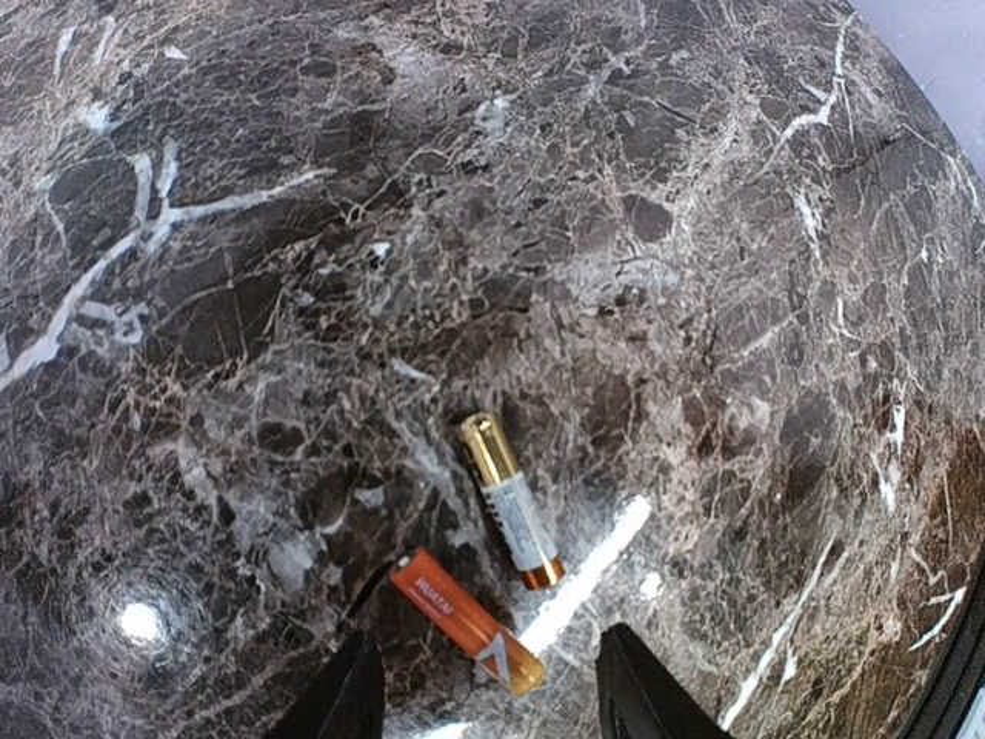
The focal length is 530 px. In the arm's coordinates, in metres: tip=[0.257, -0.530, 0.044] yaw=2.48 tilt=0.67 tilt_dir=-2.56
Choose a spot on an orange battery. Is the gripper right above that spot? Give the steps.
Orange battery: at (422, 578)
Going straight down, the gripper lands at: (473, 628)
Error right in the image ≈ -0.011 m
Error up in the image ≈ 0.012 m
Image right, in the arm's axes = (cos(yaw), sin(yaw)) = (cos(2.48), sin(2.48)) = (-0.789, 0.614)
Image up, in the arm's axes = (-sin(yaw), cos(yaw)) = (-0.614, -0.789)
Move = error right × image right + error up × image up = -0.011 × (-0.789, 0.614) + 0.012 × (-0.614, -0.789) = (0.001, -0.016) m
Target = tip + move = (0.257, -0.530) + (0.001, -0.016) = (0.258, -0.546) m
Length of the move = √(0.001² + (-0.016)²) = 0.016 m
Lined up (within 0.02 m)? 0.016 < 0.02, so yes
